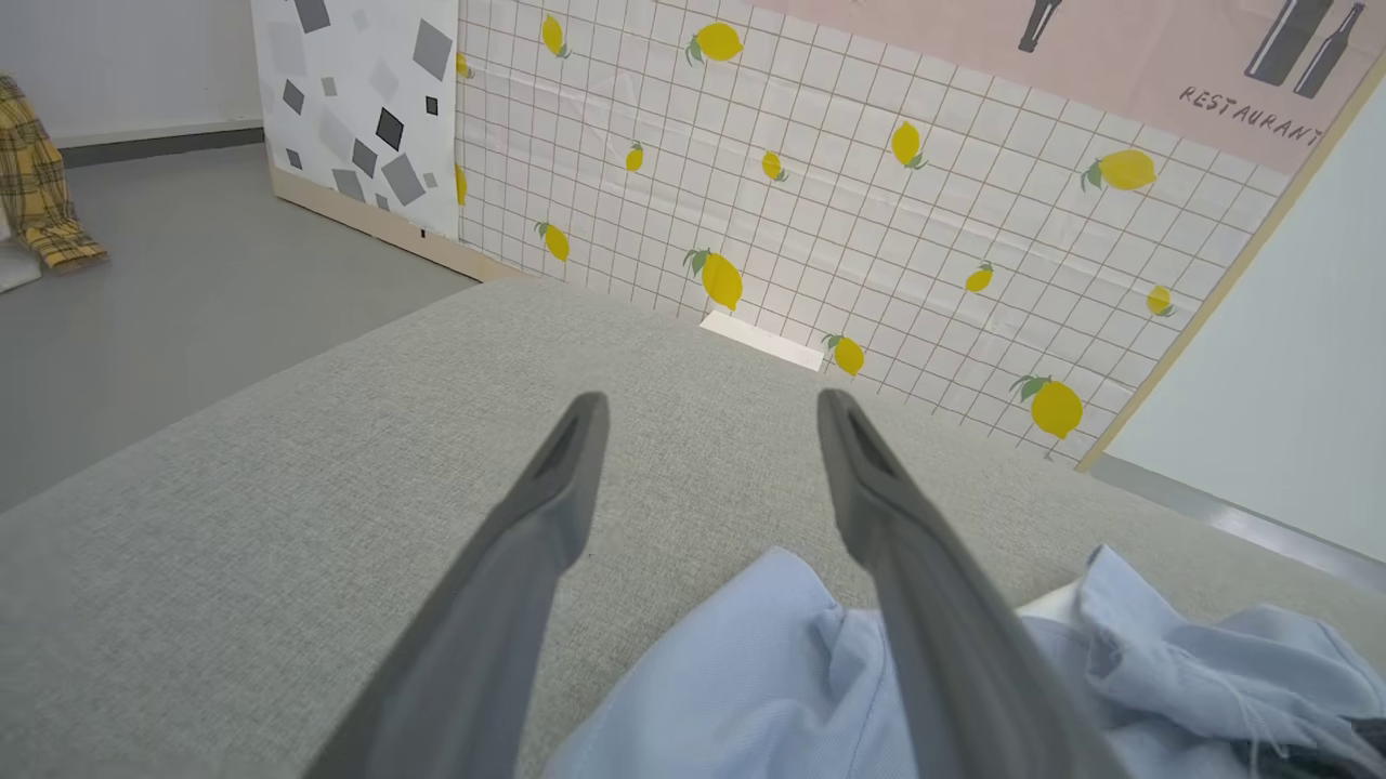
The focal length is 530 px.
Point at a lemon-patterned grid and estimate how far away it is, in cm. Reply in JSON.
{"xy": [859, 236], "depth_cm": 82.8}
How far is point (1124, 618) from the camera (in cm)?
23.8
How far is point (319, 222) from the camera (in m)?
1.237
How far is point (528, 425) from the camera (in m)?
0.293
